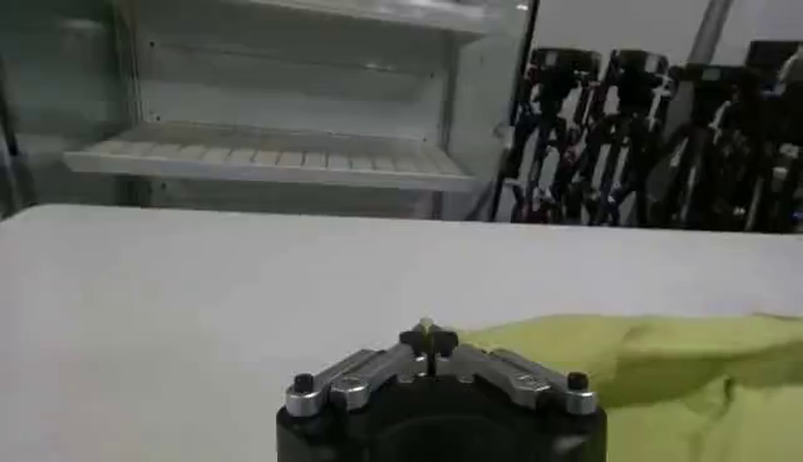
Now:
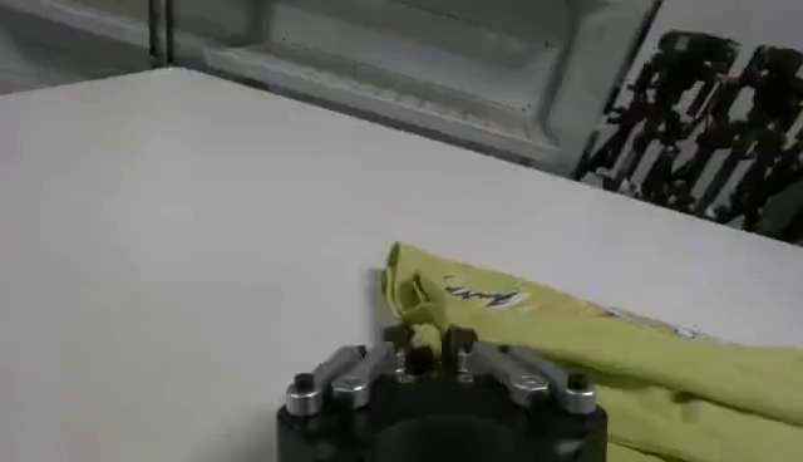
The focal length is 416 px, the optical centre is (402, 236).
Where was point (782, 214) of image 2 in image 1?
[661, 184]
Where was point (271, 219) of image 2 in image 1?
[225, 423]
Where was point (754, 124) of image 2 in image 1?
[623, 115]
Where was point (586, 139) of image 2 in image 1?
[496, 161]
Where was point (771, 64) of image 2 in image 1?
[625, 64]
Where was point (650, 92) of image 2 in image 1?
[535, 104]
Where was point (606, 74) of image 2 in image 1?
[498, 101]
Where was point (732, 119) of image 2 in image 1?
[606, 114]
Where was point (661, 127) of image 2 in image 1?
[552, 136]
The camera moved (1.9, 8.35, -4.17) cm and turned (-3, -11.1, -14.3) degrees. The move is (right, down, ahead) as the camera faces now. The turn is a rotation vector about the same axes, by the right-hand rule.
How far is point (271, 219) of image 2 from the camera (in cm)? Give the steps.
Match in image 1: (225, 423)
Lens distortion: small
Corrected for the turn = (225, 423) rotated by (3, 11.1, 14.3) degrees = (282, 351)
Disparity in y = 351 - 219 = 132 px
Pixels from centre = 351 - 236 = 115 px
Depth = (focal length * move down - pixels from centre * move ahead) / disparity = (416 * 8.35 - 115 * (-4.17)) / 132 = (3473.6 - (-479.55)) / 132 = 3953.15 / 132 = 29.9 cm
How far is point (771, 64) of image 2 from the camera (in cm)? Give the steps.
Match in image 1: (625, 64)
Lens distortion: small
Corrected for the turn = (625, 64) rotated by (3, 11.1, 14.3) degrees = (796, 92)
Disparity in y = 92 - 64 = 28 px
Pixels from centre = 92 - 236 = -144 px
Depth = (focal length * move down - pixels from centre * move ahead) / disparity = (416 * 8.35 - (-144) * (-4.17)) / 28 = (3473.6 - 600.48) / 28 = 2873.12 / 28 = 102.6 cm
